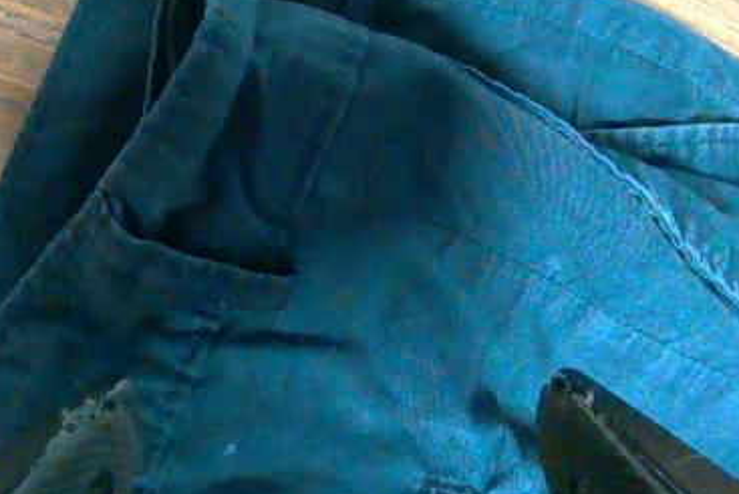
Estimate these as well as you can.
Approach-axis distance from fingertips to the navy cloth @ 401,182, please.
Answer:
8.5 centimetres.
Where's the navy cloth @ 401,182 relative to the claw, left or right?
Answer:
Right.
